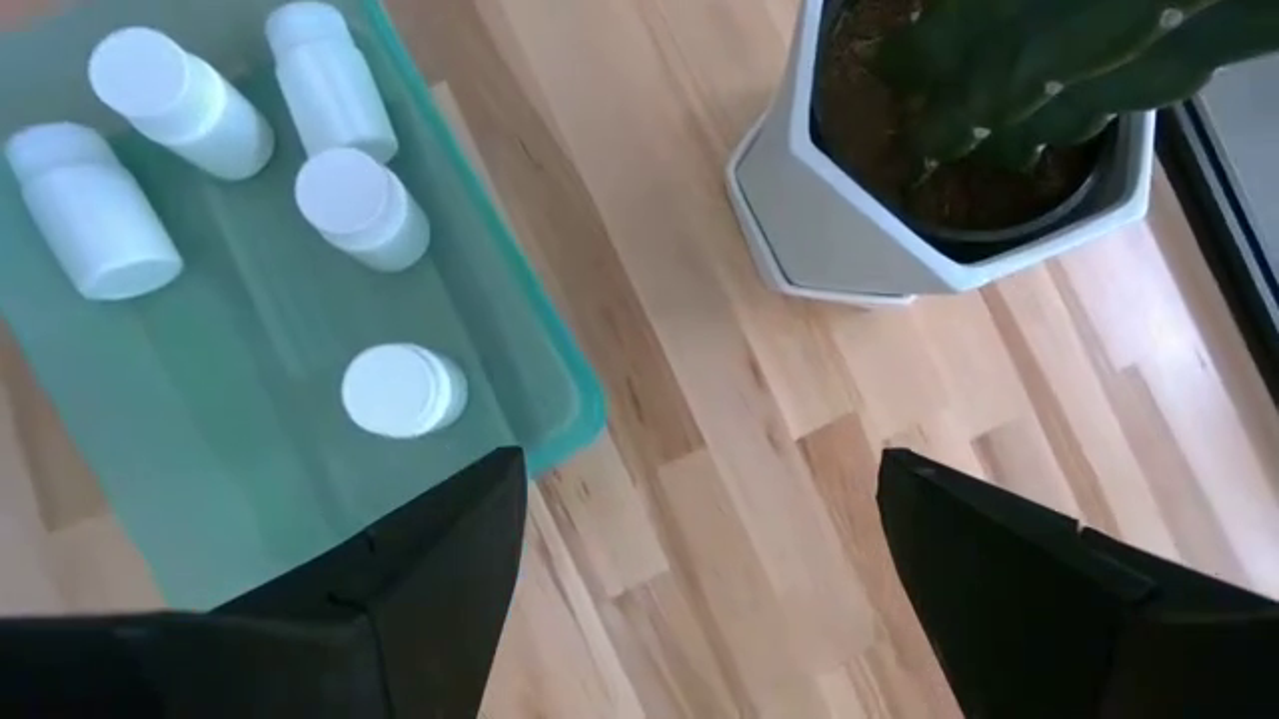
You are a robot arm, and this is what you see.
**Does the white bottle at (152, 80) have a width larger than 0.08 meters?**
no

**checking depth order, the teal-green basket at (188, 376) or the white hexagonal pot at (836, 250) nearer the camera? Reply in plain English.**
Weighing the teal-green basket at (188, 376) against the white hexagonal pot at (836, 250) for camera distance, the nearer is the white hexagonal pot.

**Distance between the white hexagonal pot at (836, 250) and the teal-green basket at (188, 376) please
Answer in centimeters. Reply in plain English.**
The Euclidean distance from the white hexagonal pot at (836, 250) to the teal-green basket at (188, 376) measures 30.8 centimeters.

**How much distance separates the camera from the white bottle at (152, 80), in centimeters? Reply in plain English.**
Relative to the camera, the white bottle at (152, 80) sits at a depth of 25.2 centimeters.

